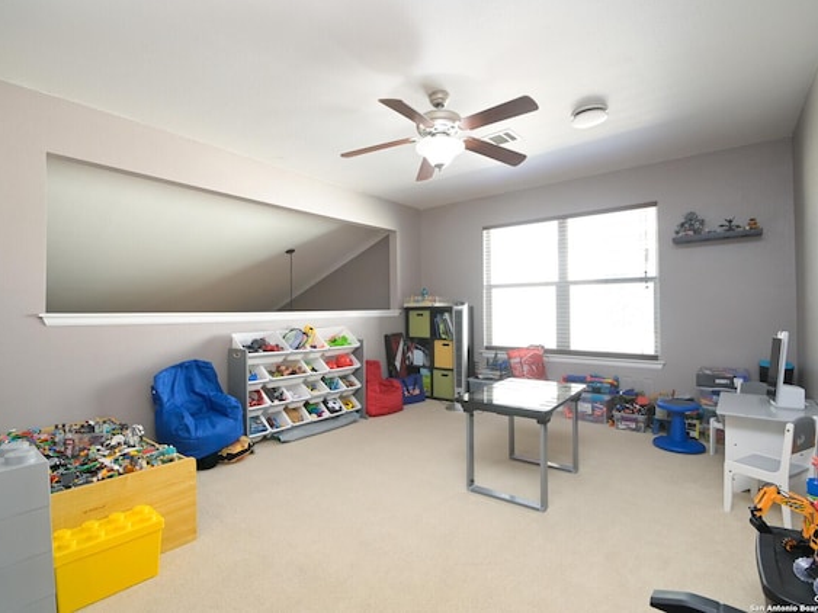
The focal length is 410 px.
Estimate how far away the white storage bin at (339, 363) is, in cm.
459.8
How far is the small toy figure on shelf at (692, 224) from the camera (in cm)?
397.3
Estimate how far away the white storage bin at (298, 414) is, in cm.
408.6
